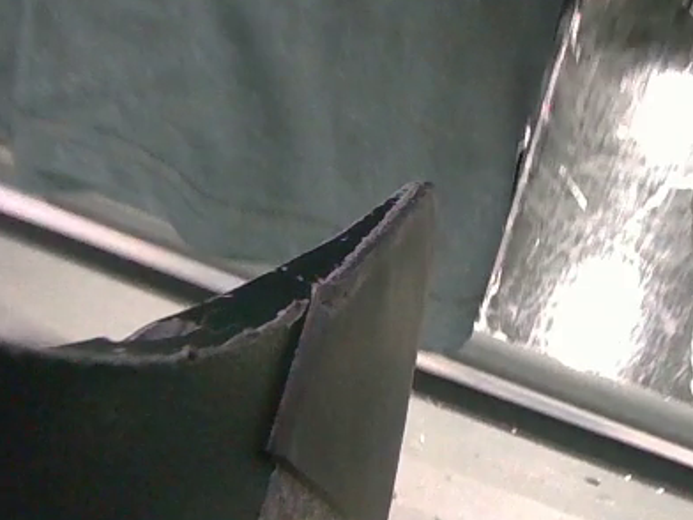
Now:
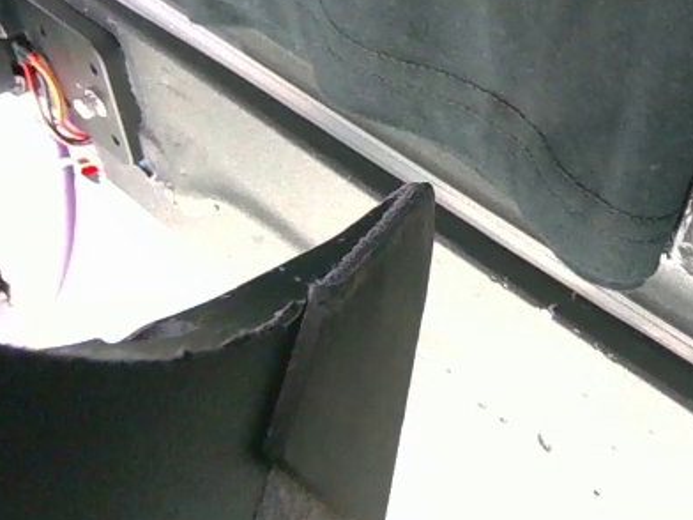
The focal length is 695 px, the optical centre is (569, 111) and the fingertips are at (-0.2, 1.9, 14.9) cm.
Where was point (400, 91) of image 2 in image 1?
[258, 233]
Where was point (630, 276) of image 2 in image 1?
[455, 341]
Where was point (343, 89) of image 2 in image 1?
[204, 236]
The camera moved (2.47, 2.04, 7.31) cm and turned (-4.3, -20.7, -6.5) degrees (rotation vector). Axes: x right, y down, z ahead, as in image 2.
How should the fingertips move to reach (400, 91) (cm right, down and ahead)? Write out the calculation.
Match in image 1: (258, 233)
Lens distortion: small
With the camera's turn undone = (258, 233) rotated by (4.3, 20.7, 6.5) degrees = (521, 152)
Parallax in x = 521 − 400 = 121 px
Pixels from centre = 521 − 569 = -48 px
Depth = (focal length × move right − pixels from centre × move ahead) ÷ parallax = (695 × 2.47 − (-48) × 7.31) ÷ 121 = (1716.65 − (-350.88)) ÷ 121 = 2067.53 ÷ 121 = 17.1 cm
Right of the camera = (x − centre x) × depth ÷ focal length = (400 − 569) × 17.1 ÷ 695 = -4.2 cm
Down from the camera = (y − centre y) × depth ÷ focal length = (91 − 111) × 17.1 ÷ 695 = -0.5 cm
Offset = (right, down, depth) − fingertips = (-4.2, -0.5, 17.1) − (-0.2, 1.9, 14.9) = (-4.0, -2.4, 2.2) cm
Would the fingertips close on that exact spot? no
